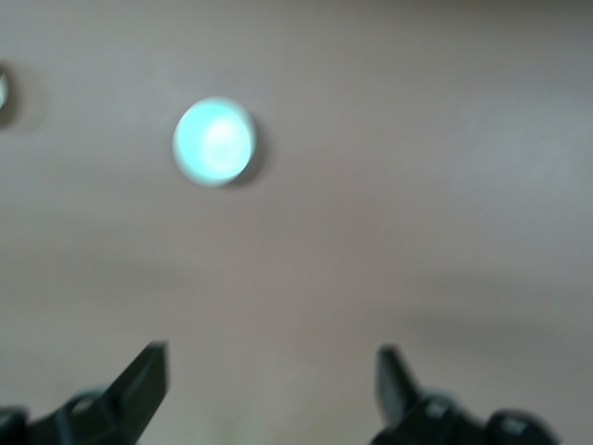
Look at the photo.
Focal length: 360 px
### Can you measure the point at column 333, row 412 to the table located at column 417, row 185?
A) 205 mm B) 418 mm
B

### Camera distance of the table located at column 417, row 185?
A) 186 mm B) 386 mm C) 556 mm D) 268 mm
C

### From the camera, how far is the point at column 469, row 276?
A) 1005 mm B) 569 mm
B

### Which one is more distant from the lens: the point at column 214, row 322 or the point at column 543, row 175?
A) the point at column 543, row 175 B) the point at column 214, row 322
B

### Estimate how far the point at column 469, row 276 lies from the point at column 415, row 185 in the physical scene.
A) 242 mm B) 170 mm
B

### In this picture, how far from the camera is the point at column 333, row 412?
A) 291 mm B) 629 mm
B

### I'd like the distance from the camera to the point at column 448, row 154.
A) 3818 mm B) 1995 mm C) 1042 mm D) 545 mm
D

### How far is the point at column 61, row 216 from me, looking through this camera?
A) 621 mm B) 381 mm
A

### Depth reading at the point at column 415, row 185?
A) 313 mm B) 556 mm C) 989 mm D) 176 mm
B

